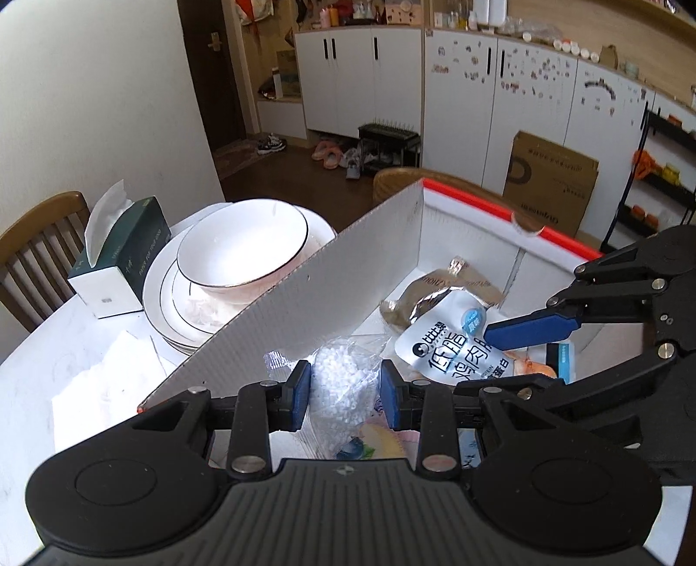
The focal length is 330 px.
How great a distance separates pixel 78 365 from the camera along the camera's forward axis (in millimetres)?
282

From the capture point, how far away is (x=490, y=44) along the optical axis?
1.139 meters

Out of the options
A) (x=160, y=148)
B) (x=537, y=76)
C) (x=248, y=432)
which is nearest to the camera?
(x=248, y=432)

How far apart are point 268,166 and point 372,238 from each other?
2345mm

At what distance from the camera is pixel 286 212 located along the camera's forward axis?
292 mm

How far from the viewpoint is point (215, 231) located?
28.9 cm

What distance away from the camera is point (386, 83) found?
167.0 centimetres

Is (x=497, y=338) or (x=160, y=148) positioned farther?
(x=160, y=148)

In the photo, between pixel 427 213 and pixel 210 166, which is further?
pixel 210 166

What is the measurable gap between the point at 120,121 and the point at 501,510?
3.826 feet

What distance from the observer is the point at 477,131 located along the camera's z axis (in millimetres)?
1509

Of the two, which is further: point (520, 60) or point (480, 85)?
point (480, 85)

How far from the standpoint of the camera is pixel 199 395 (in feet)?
0.307

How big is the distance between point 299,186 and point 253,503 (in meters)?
2.163

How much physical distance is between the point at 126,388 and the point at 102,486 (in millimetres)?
286

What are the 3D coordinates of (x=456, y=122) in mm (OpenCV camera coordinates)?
(621, -929, 1560)

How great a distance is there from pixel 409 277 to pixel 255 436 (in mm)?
285

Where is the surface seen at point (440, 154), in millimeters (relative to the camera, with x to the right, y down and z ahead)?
(574, -804, 1768)

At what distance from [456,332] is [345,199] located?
1.812 m

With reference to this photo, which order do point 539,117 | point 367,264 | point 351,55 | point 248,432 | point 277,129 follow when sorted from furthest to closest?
point 277,129, point 351,55, point 539,117, point 367,264, point 248,432

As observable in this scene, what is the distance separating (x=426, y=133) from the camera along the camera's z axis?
1.736 m

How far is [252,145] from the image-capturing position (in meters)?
2.641

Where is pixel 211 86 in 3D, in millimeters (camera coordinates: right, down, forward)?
(-1149, -1753, 2248)
